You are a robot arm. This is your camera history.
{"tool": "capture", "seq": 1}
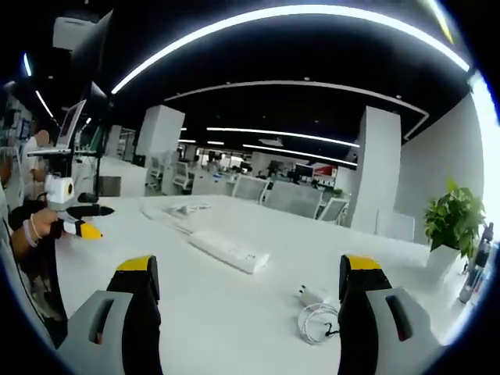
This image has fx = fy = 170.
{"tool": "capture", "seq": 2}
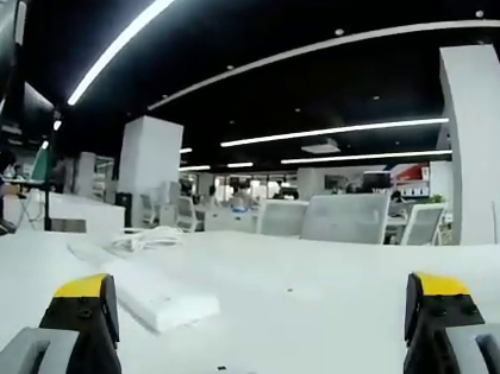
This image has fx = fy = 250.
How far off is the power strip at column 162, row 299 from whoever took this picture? The distance between the camera and the power strip at column 162, row 299 comes out to 25.9 centimetres.
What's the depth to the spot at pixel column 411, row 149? From where the picture was taken, the spot at pixel column 411, row 149 is about 411.5 centimetres away.
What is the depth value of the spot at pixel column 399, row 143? The spot at pixel column 399, row 143 has a depth from the camera of 426.8 centimetres.
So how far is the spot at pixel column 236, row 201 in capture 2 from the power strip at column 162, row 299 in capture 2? A string stretched from the spot at pixel column 236, row 201 in capture 2 to the power strip at column 162, row 299 in capture 2 would measure 455.4 centimetres.
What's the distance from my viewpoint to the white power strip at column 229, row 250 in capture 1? Seen from the camera, the white power strip at column 229, row 250 in capture 1 lies at a depth of 36.8 centimetres.
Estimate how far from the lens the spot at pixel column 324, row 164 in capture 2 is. Looking through the camera, the spot at pixel column 324, row 164 in capture 2 is about 473.8 centimetres away.
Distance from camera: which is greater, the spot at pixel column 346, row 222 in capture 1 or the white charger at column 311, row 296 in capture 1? Out of the spot at pixel column 346, row 222 in capture 1 and the white charger at column 311, row 296 in capture 1, the one further from the camera is the spot at pixel column 346, row 222 in capture 1.
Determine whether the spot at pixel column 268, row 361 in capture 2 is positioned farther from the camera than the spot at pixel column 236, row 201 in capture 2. no
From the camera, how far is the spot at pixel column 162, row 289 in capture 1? The depth at the spot at pixel column 162, row 289 in capture 1 is 20.9 centimetres.
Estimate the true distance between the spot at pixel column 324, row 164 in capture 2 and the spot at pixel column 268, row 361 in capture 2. The 3D distance between the spot at pixel column 324, row 164 in capture 2 and the spot at pixel column 268, row 361 in capture 2 comes to 480.3 centimetres.
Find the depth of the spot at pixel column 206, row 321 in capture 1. Judging by eye, the spot at pixel column 206, row 321 in capture 1 is 17.2 centimetres from the camera.
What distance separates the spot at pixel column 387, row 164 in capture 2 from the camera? The camera sees the spot at pixel column 387, row 164 in capture 2 at a depth of 438.2 centimetres.
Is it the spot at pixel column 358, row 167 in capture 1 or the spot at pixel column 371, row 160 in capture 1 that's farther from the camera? Between the spot at pixel column 371, row 160 in capture 1 and the spot at pixel column 358, row 167 in capture 1, the one that lies farther from the camera is the spot at pixel column 358, row 167 in capture 1.
